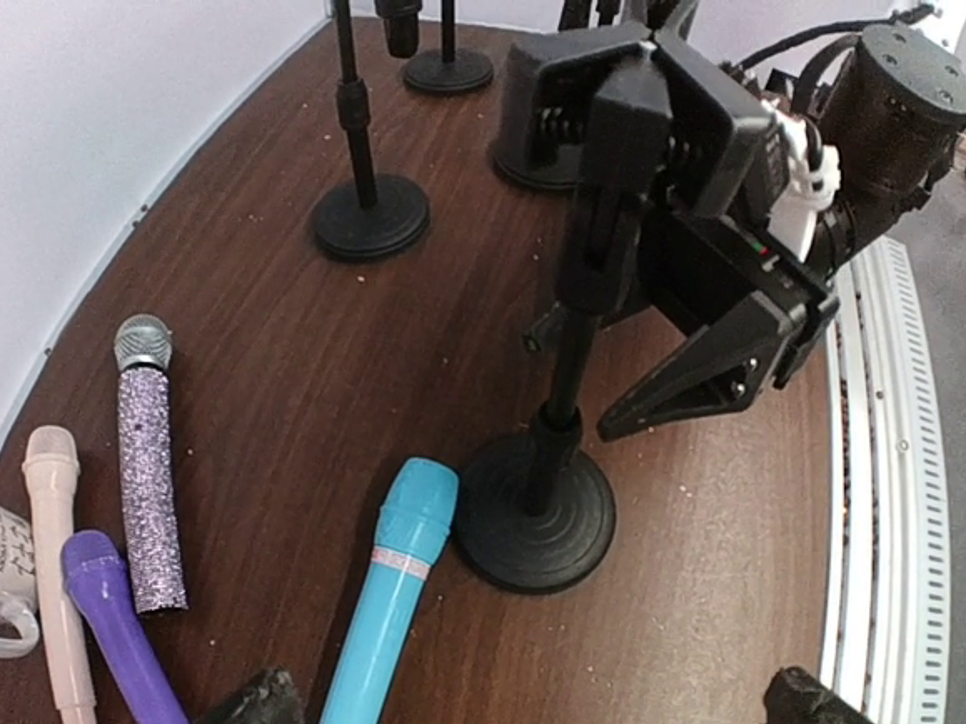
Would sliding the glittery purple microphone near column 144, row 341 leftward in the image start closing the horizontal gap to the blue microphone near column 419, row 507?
no

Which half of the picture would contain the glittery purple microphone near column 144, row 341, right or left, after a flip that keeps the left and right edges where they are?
left

